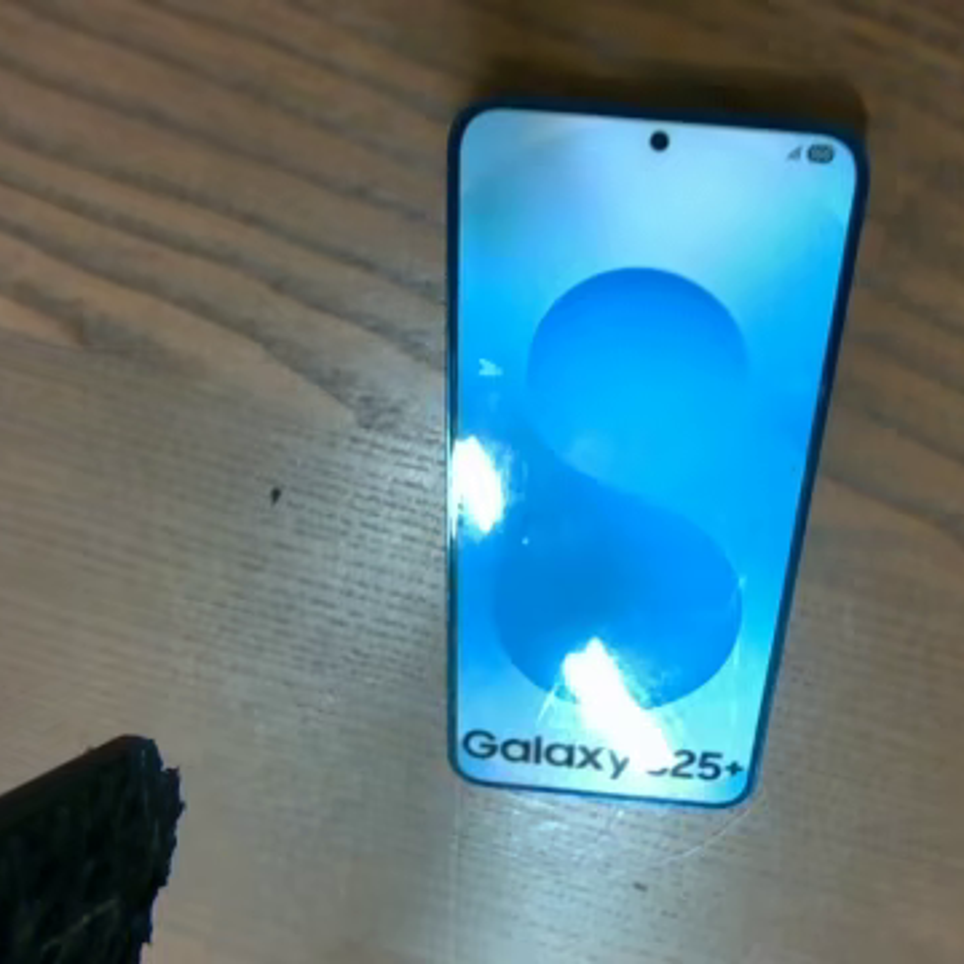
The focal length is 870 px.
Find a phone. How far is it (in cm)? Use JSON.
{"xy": [654, 228], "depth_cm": 15.9}
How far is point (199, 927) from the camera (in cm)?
25.2
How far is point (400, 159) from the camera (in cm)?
16.3
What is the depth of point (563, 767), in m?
0.212
